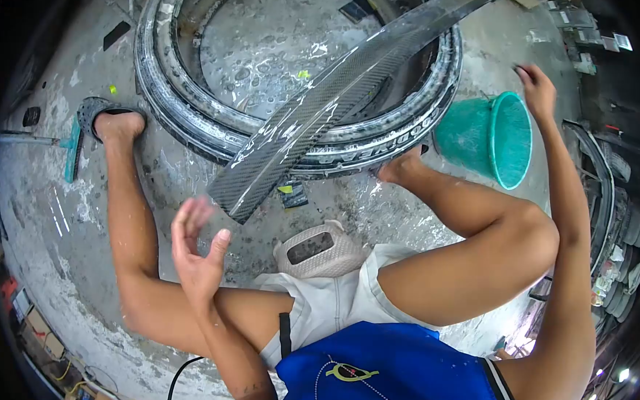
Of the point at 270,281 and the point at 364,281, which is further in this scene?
the point at 270,281

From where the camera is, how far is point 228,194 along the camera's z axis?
304mm

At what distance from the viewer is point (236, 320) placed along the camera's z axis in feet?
1.089

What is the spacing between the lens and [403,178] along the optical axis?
1.697 ft

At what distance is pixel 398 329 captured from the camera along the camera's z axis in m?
0.312

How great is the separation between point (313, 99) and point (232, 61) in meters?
0.346

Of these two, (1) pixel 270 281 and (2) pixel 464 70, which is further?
(2) pixel 464 70

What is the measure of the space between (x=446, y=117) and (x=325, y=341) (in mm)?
634

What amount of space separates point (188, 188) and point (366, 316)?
518 mm

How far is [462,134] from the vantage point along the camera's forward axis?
500 millimetres

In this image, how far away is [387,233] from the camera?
0.699 m

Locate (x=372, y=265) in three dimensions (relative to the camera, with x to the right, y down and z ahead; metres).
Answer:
(0.100, 0.126, 0.409)

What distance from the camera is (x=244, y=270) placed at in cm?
61.7

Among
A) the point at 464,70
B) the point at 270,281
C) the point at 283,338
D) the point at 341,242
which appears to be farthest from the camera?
the point at 464,70

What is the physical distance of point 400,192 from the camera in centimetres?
68.1

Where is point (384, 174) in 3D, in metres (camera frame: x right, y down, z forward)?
(0.167, -0.068, 0.568)

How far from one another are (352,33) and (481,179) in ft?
2.491

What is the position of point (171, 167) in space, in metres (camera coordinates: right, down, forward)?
(-0.387, -0.091, 0.489)

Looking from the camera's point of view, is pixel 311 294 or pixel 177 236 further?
pixel 311 294

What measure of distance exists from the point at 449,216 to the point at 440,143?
0.365 m

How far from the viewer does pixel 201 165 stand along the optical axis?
52.4cm

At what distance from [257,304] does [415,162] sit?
46.0 cm

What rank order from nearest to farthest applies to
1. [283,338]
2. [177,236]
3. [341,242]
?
[177,236]
[283,338]
[341,242]
